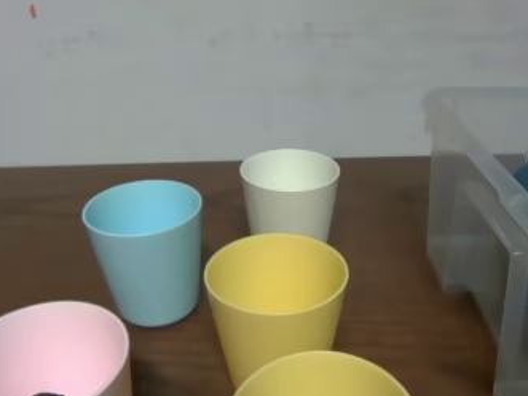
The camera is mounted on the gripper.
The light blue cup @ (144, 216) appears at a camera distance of 365 millimetres.
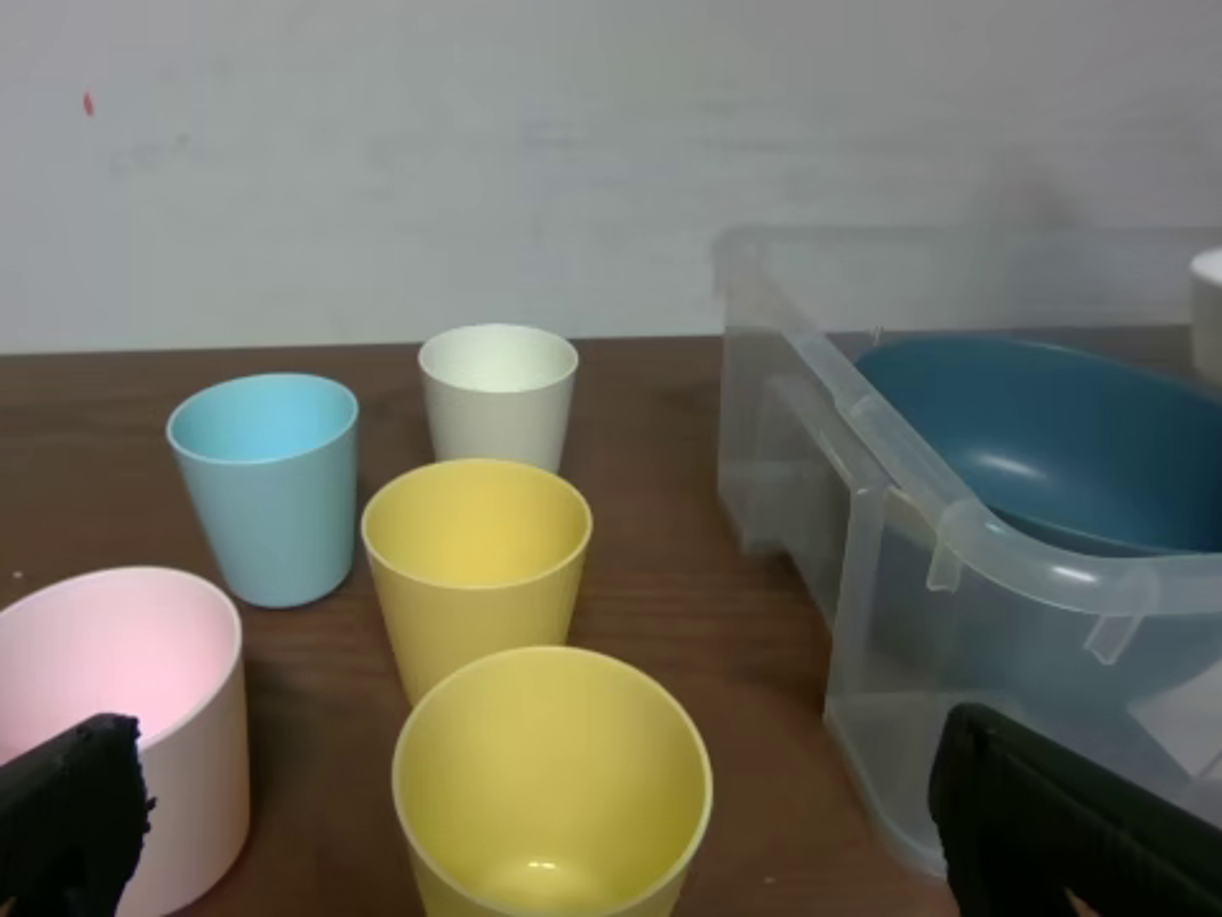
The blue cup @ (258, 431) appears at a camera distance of 374 millimetres.
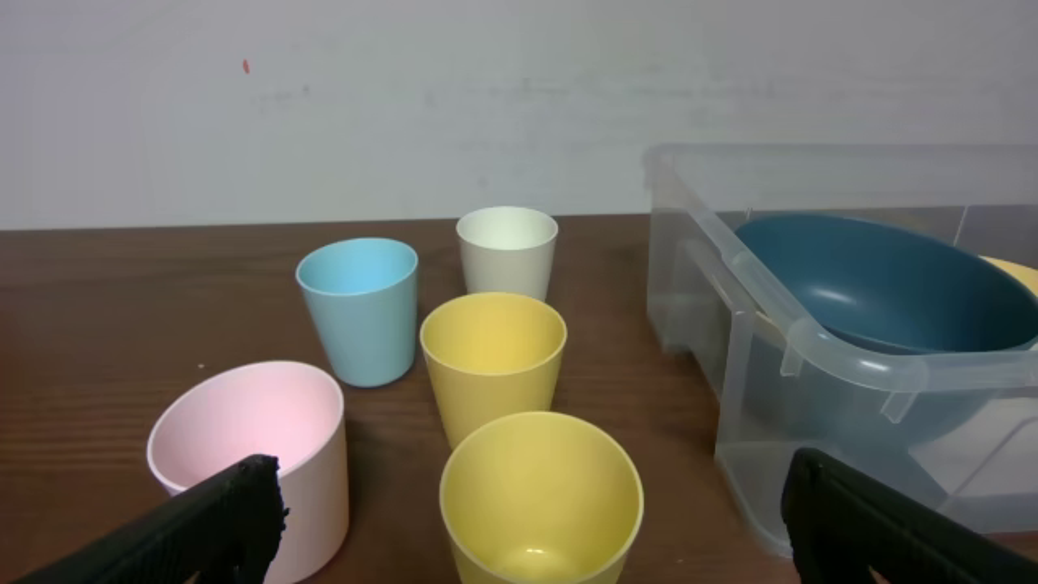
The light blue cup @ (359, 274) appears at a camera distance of 365 millimetres.
